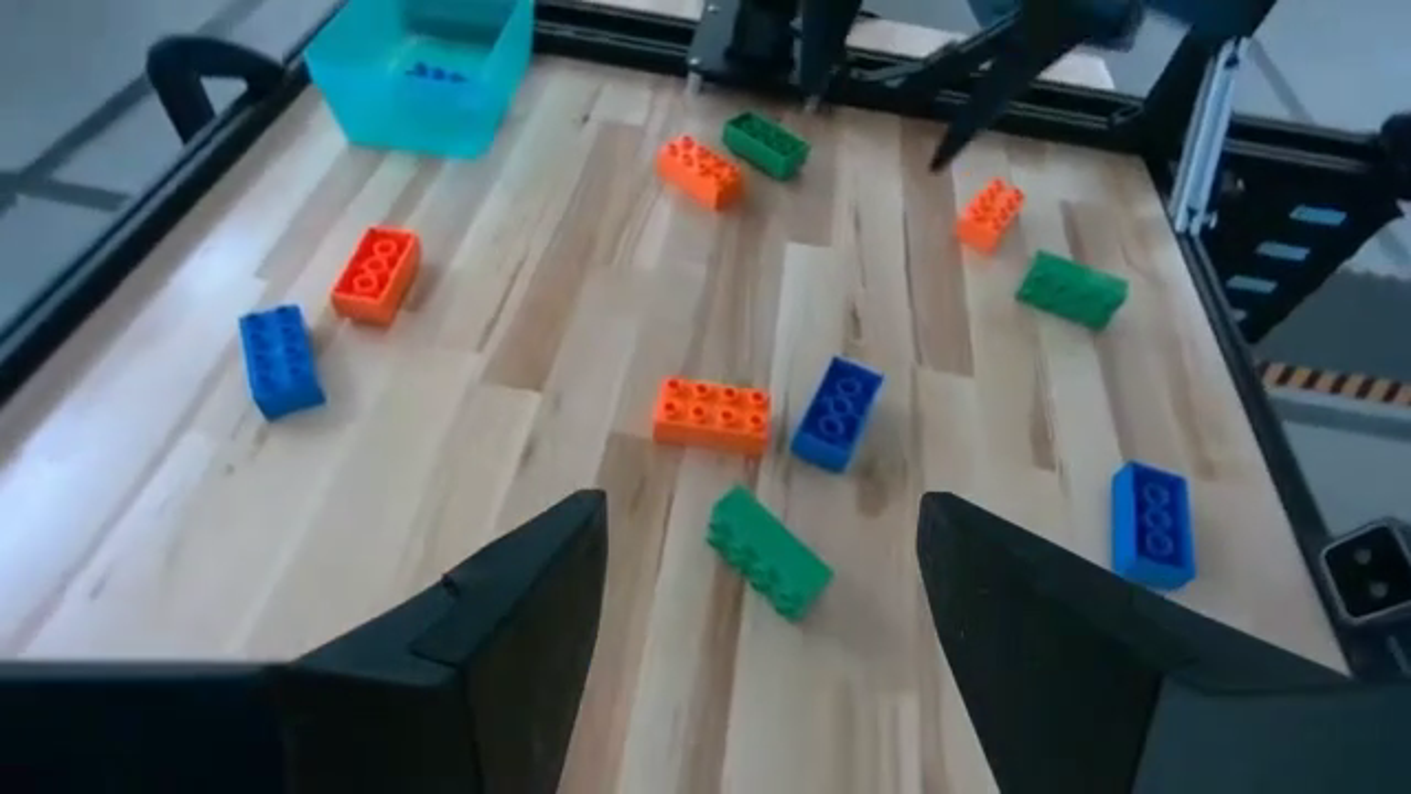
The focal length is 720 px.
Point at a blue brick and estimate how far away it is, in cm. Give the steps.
Position in the image: (834, 417)
Edge pixels: (812, 404), (863, 426)
Apparent size = sqrt((863 - 812)**2 + (426 - 404)**2) = 56 px
True size ~ 3.1 cm
Depth = focal length * true size / apparent size = 720 * 3.1 / 56 = 39.9 cm
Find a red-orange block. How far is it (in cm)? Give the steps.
Position in the image: (713, 415)
Edge pixels: (655, 408), (768, 423)
Apparent size = sqrt((768 - 655)**2 + (423 - 408)**2) = 114 px
True size ~ 6.3 cm
Depth = focal length * true size / apparent size = 720 * 6.3 / 114 = 39.8 cm
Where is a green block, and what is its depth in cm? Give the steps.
Position in the image: (757, 543)
Edge pixels: (715, 507), (814, 598)
Apparent size = sqrt((814 - 715)**2 + (598 - 507)**2) = 134 px
True size ~ 6.4 cm
Depth = focal length * true size / apparent size = 720 * 6.4 / 134 = 34.4 cm
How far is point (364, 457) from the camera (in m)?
0.38
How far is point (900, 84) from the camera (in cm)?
61.9
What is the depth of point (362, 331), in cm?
42.9
